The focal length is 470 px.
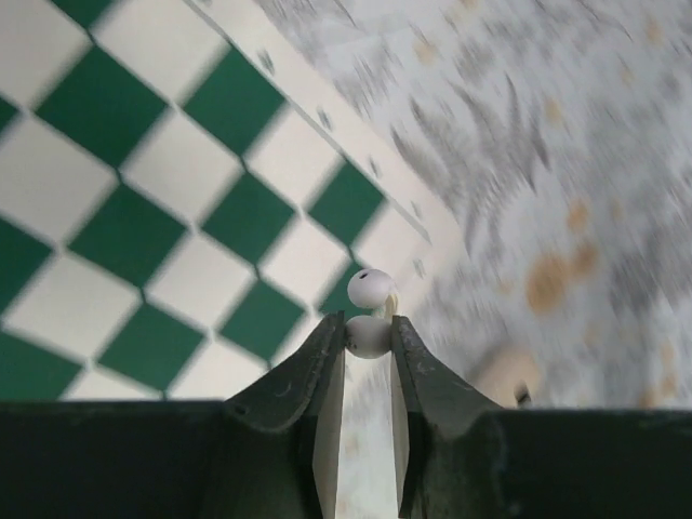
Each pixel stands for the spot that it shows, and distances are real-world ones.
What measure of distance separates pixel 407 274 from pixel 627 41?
9.26 inches

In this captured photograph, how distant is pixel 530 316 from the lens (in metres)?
0.33

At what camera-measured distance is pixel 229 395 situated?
0.24 metres

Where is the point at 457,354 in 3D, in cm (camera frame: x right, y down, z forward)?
(7.5, 6.3, 30.7)

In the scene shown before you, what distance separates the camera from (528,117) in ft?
0.95

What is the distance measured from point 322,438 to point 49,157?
17.1 cm

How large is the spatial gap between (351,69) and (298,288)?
0.11m

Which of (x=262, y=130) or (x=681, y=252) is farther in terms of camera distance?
(x=681, y=252)

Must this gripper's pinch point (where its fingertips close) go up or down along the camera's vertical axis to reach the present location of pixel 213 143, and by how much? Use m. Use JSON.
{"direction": "up", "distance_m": 0.072}

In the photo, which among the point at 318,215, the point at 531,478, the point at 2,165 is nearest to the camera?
the point at 531,478

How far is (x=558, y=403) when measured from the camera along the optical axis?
1.227 feet

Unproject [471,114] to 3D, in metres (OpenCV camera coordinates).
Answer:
(0.075, -0.086, 0.271)

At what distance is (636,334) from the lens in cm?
40.5

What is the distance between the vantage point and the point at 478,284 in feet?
0.99

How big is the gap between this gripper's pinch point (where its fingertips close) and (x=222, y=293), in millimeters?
102

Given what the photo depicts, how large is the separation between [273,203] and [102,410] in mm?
198

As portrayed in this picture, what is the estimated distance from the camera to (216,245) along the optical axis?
22.1cm

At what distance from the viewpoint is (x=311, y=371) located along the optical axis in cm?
9.3

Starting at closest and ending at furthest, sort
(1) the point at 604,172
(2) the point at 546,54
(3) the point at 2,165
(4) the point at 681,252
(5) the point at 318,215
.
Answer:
(3) the point at 2,165, (5) the point at 318,215, (2) the point at 546,54, (1) the point at 604,172, (4) the point at 681,252

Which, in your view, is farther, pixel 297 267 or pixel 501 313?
pixel 501 313

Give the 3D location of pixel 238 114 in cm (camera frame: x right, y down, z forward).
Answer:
(-4.8, -6.5, 21.2)

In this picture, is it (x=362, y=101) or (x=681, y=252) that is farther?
(x=681, y=252)

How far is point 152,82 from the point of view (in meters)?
0.20

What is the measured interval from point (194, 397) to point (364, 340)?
0.14 meters

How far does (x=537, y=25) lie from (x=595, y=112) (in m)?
0.08

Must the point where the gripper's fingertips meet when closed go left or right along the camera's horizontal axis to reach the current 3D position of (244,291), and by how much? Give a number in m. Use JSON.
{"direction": "left", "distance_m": 0.056}

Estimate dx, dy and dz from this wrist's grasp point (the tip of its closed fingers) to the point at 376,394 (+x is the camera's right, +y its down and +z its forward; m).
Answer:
(0.013, 0.062, 0.135)
